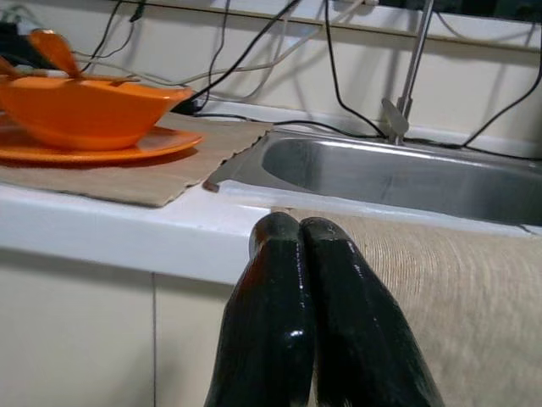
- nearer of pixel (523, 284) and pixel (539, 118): pixel (523, 284)
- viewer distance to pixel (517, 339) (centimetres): 18.2
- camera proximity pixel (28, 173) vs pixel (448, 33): pixel (28, 173)
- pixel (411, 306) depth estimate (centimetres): 18.2
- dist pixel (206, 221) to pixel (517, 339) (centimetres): 18.4
